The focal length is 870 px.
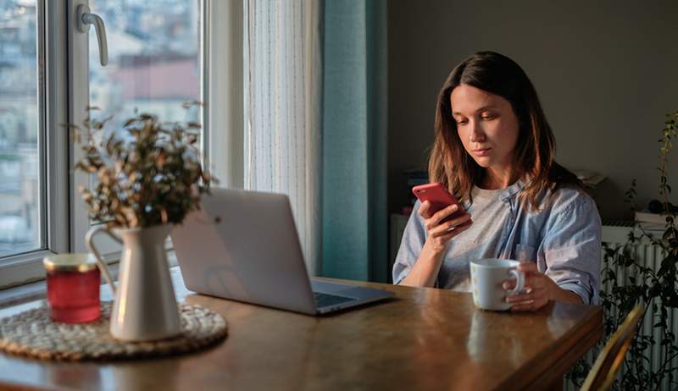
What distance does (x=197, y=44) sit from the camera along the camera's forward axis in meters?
2.48

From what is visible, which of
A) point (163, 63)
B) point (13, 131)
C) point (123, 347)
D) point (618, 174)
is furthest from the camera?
point (618, 174)

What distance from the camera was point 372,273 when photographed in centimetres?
301

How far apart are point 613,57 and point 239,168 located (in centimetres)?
128

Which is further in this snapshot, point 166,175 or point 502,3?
point 502,3

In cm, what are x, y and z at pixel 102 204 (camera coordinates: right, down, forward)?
(-31, 1, 113)

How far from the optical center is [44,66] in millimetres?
1942

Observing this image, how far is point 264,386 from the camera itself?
993 mm

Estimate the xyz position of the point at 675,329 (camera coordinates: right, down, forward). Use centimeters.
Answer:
(102, 41, 262)

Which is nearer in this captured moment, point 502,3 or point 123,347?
point 123,347

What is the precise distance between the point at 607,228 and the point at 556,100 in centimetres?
51

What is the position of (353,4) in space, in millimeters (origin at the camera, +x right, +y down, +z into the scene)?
(47, -607, 2750)

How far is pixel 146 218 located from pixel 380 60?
193cm

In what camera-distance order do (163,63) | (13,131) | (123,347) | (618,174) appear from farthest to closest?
(618,174) > (163,63) > (13,131) > (123,347)

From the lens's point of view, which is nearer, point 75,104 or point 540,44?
point 75,104

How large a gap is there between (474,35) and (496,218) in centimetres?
132

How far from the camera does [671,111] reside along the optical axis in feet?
9.04

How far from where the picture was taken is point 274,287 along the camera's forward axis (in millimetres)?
1343

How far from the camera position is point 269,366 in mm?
1074

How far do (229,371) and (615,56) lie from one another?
217cm

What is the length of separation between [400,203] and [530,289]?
1.88 meters

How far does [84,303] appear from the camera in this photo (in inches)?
48.9

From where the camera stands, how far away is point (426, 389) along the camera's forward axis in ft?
3.25
